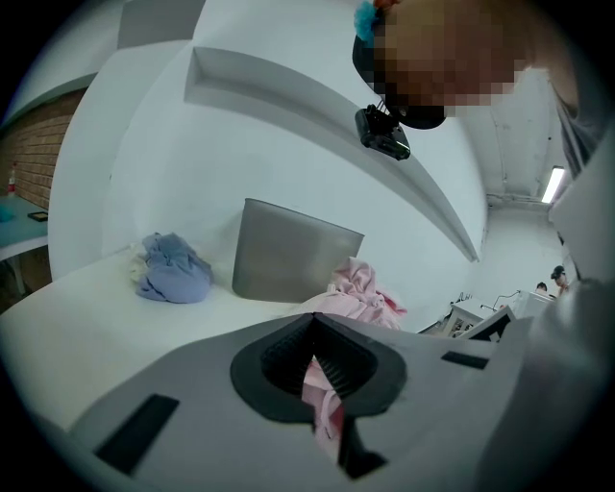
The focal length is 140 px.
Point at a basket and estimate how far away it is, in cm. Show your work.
Position in the image: (292, 259)
Endpoints: (283, 302), (305, 214)
Span in pixels = sqrt((305 - 283)^2 + (302 - 214)^2) = 91 px
Physical span: about 23.2 cm
Depth = focal length * physical span / span in pixels = 140 * 23.2 / 91 = 35.7 cm
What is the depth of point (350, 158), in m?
0.608
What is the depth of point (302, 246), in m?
0.355
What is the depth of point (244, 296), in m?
0.329
